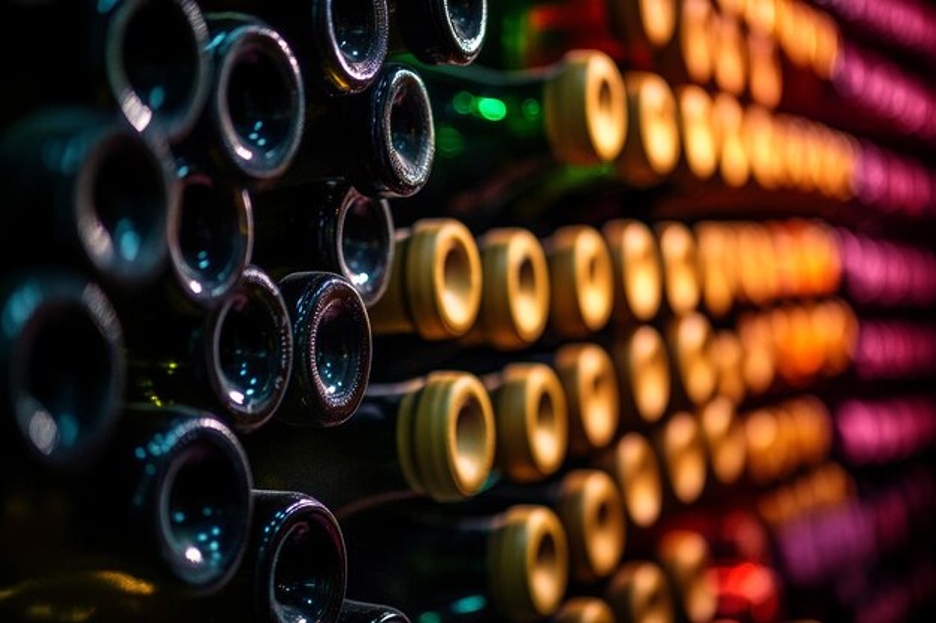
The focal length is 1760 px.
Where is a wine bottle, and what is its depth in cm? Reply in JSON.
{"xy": [388, 445], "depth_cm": 70.8}
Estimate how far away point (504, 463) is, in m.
0.785
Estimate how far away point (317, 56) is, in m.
0.595
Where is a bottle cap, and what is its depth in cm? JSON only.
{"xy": [446, 436], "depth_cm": 69.8}
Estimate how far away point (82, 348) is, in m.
0.493
